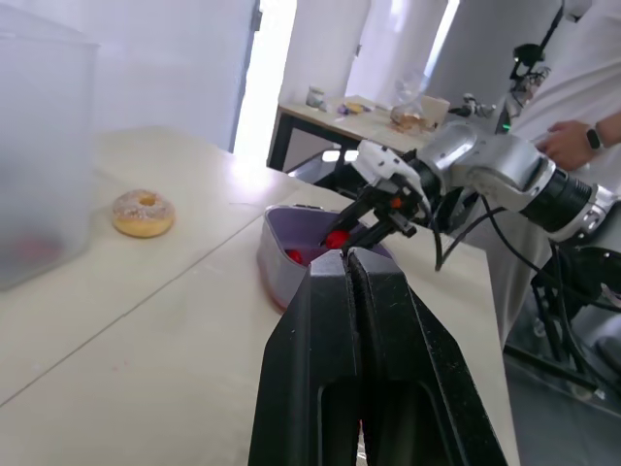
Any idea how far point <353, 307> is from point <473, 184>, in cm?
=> Around 36.5 centimetres
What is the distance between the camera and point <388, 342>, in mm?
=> Around 61 millimetres
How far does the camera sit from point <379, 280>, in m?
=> Around 0.074 metres
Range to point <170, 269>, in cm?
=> Around 44.6 centimetres
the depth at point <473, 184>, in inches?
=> Around 15.5 inches
